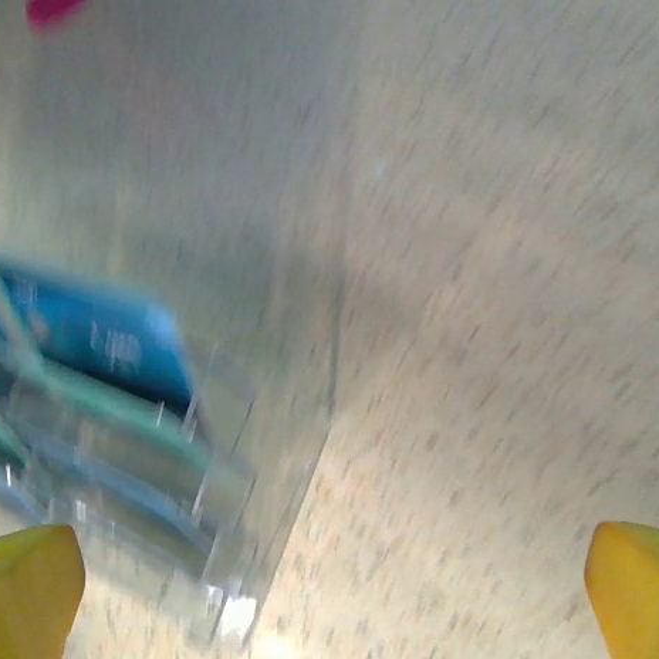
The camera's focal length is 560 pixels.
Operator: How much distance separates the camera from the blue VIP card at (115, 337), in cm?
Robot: approximately 17.5cm
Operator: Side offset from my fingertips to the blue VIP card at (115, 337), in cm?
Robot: 6.8cm to the left
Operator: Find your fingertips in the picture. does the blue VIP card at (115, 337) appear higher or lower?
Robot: higher
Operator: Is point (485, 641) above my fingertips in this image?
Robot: no
